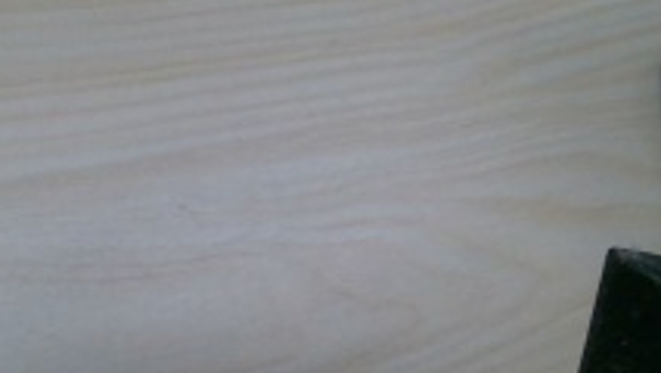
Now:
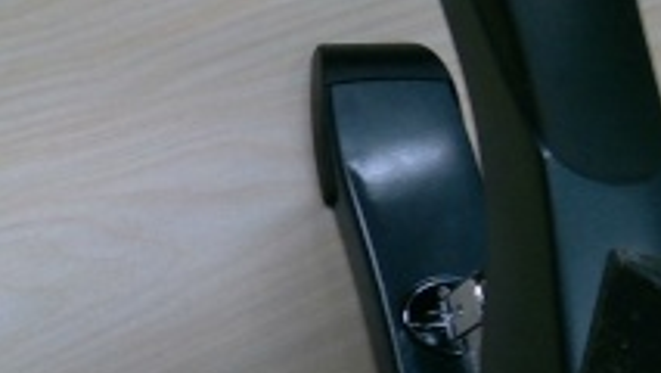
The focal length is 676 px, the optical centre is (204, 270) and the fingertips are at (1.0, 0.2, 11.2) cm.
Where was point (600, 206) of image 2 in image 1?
out of view
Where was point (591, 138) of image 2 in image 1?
out of view
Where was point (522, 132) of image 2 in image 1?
out of view
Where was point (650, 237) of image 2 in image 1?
out of view
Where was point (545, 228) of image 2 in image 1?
out of view
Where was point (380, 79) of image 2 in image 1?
out of view
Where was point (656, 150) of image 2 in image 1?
out of view
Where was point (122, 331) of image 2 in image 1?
[486, 363]
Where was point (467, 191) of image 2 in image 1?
out of view
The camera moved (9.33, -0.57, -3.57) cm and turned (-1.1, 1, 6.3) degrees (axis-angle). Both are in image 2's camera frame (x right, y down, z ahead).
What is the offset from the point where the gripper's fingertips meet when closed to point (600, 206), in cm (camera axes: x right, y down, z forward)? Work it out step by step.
Match in image 1: out of view, so can't triangulate
Depth ≈ 12.0 cm
Right of the camera = (x − centre x) × depth / focal length = (600 − 204) × 12.0 / 676 = 7.0 cm
Down from the camera = (y − centre y) × depth / focal length = (206 − 270) × 12.0 / 676 = -1.1 cm
From the fingertips = (right, down, depth) − fingertips = (7.0, -1.1, 12.0) − (1.0, 0.2, 11.2) = (6.0, -1.3, 0.8) cm
Between the fingers? no
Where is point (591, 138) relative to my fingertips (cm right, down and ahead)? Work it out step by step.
Match in image 1: out of view, so can't triangulate
Depth ≈ 12.2 cm
Right of the camera = (x − centre x) × depth / focal length = (591 − 204) × 12.2 / 676 = 7.0 cm
Down from the camera = (y − centre y) × depth / focal length = (138 − 270) × 12.2 / 676 = -2.4 cm
From the fingertips = (right, down, depth) − fingertips = (7.0, -2.4, 12.2) − (1.0, 0.2, 11.2) = (6.0, -2.6, 1.0) cm
Between the fingers? no
